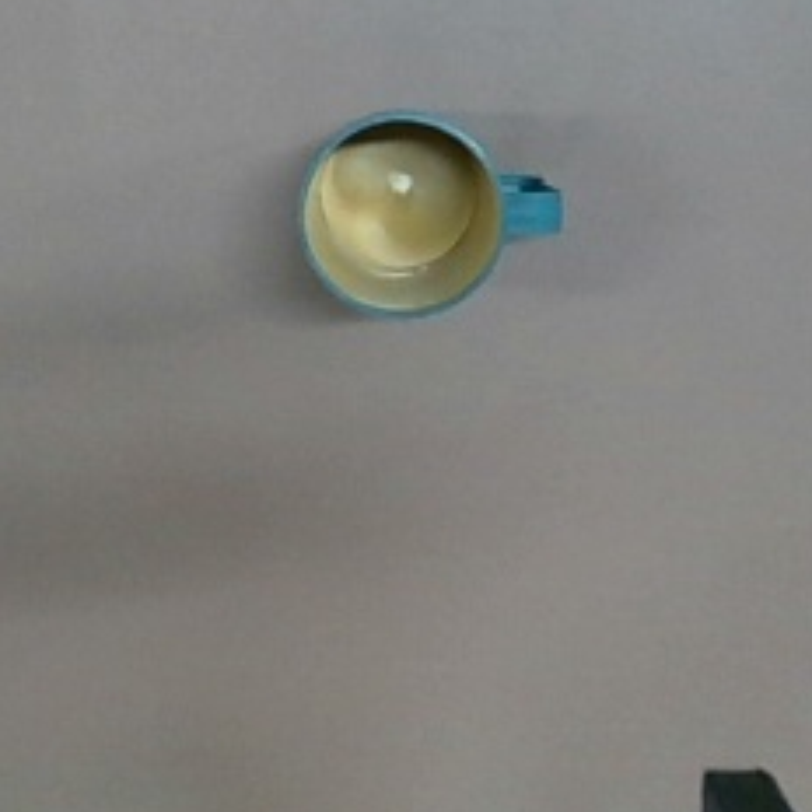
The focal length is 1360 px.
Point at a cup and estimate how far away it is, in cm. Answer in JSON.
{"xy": [411, 215], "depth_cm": 62.2}
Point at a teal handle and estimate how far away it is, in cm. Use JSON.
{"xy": [530, 197], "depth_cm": 60.3}
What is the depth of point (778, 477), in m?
0.653
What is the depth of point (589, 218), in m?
0.631
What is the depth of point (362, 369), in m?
0.645
